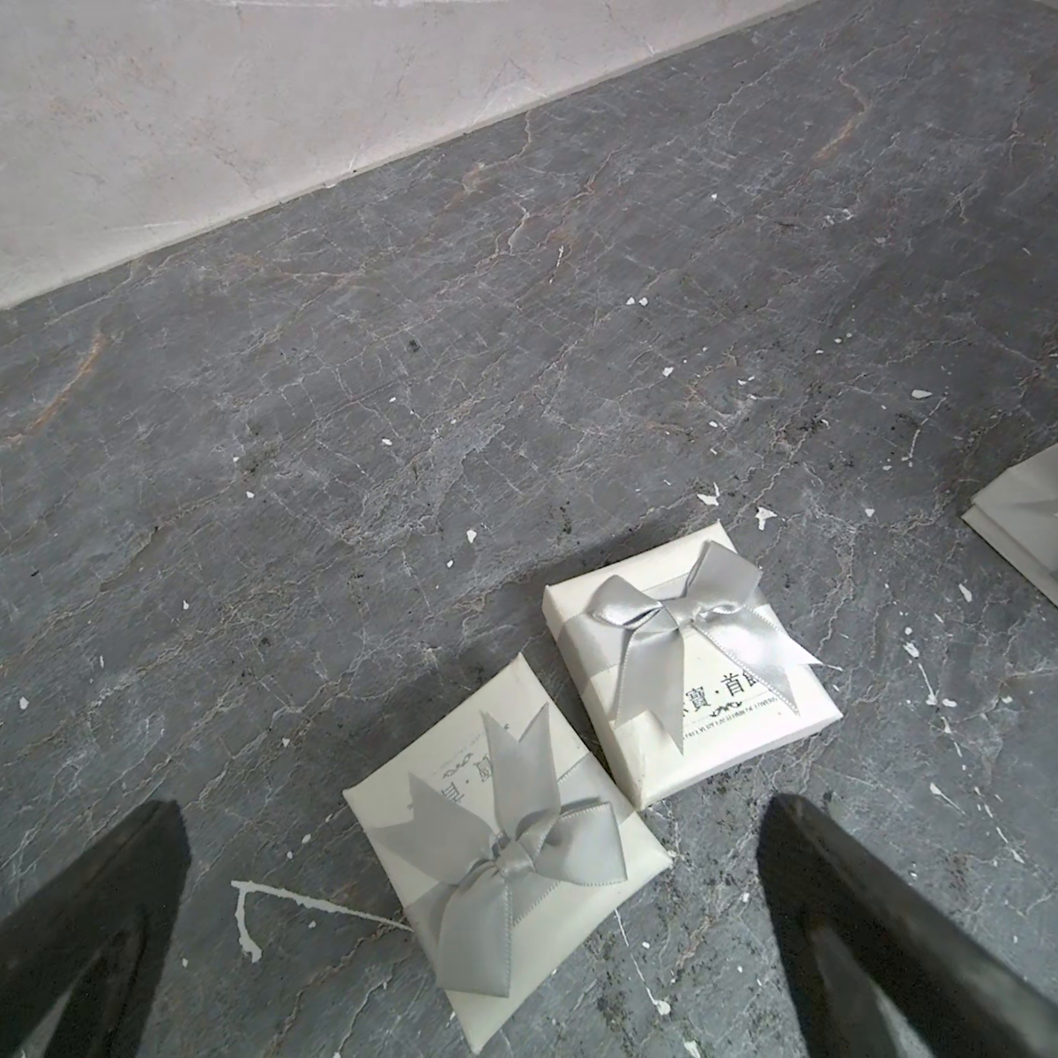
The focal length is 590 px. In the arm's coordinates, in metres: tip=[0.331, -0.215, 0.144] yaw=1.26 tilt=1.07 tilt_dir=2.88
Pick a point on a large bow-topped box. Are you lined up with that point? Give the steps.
Large bow-topped box: pixel (510, 839)
Going straight down, the gripper lands at: (500, 883)
Offset right in the picture ≈ 0.004 m
Offset up in the picture ≈ 0.011 m
Picture right, in the arm's axes = (cos(yaw), sin(yaw)) = (cos(1.26), sin(1.26)) = (0.306, 0.952)
Picture up, in the arm's axes = (-sin(yaw), cos(yaw)) = (-0.952, 0.306)
Move = offset right × picture right + offset up × picture up = 0.004 × (0.306, 0.952) + 0.011 × (-0.952, 0.306) = (-0.009, 0.007) m
Goal = tip + move = (0.331, -0.215) + (-0.009, 0.007) = (0.322, -0.208) m
Length of the move = √((-0.009)² + 0.007²) = 0.011 m
Lined up (within 0.02 m)? 0.011 < 0.02, so yes
